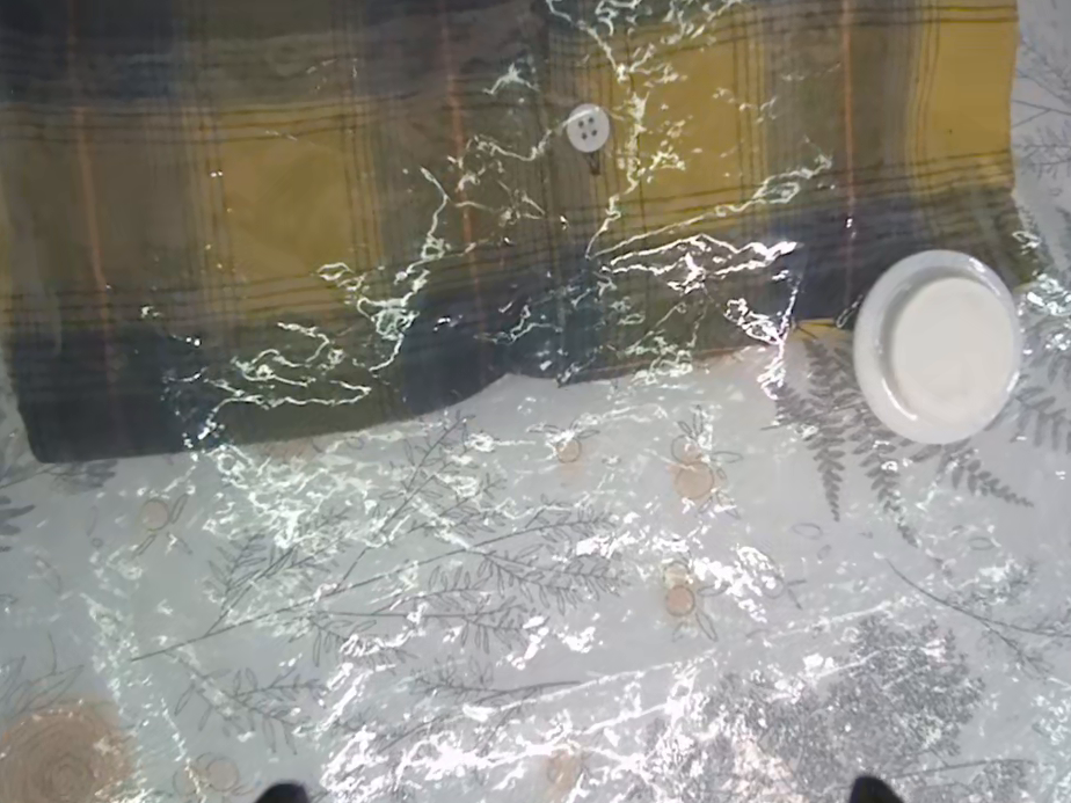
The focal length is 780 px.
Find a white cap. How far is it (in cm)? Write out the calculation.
Position in the image: (934, 329)
Endpoints: (854, 347), (1020, 347)
Size in the image = 1020 − 854 = 166 px
Actual size ≈ 4.6 cm
Distance from the camera = focal length × actual size / size in the image = 780 × 4.6 / 166 = 21.6 cm
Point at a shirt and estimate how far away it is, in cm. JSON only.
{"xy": [486, 15], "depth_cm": 21.5}
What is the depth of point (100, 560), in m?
0.240
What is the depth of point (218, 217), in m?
0.209
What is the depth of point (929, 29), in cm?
22.4
